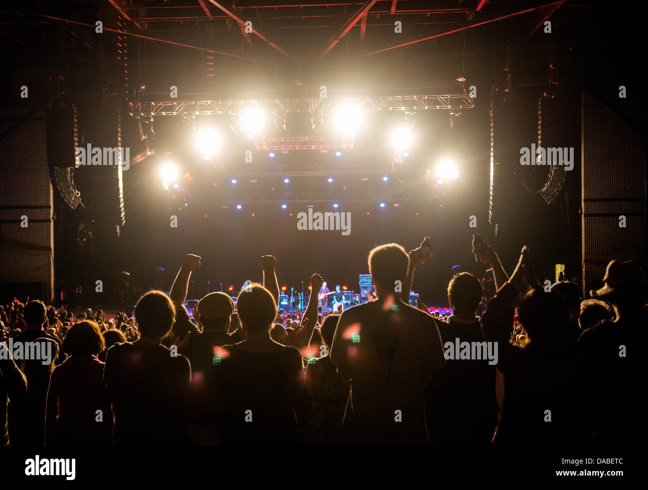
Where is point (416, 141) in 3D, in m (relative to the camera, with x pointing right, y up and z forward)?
(2.37, 2.63, 11.07)

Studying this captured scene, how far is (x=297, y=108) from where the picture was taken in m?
8.70

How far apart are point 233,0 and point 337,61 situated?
9.78 ft

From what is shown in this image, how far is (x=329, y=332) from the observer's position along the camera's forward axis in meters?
2.28

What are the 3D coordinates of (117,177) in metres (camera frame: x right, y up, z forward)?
(-3.34, 1.10, 7.04)

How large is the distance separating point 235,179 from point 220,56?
21.0 feet

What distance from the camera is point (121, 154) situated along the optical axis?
7.37m

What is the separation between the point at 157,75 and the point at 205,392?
35.0ft

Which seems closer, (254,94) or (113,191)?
(113,191)

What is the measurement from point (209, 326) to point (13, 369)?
1.16m

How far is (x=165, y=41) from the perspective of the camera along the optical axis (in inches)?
304

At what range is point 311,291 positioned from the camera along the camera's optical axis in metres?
2.55

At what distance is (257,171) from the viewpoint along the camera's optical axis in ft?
48.2

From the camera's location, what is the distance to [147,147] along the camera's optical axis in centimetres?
960

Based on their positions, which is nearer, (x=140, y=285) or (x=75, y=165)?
(x=75, y=165)

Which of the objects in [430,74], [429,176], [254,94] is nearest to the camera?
[254,94]

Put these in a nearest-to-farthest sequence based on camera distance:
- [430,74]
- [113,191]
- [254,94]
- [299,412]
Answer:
[299,412]
[113,191]
[254,94]
[430,74]

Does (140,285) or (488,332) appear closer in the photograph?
(488,332)

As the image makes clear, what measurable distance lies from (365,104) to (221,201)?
8825mm

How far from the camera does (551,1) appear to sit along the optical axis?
6816 mm

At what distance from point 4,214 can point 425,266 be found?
45.4ft

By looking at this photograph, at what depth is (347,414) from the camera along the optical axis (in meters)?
1.95

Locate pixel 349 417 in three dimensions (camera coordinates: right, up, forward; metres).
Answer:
(0.11, -0.77, 1.92)
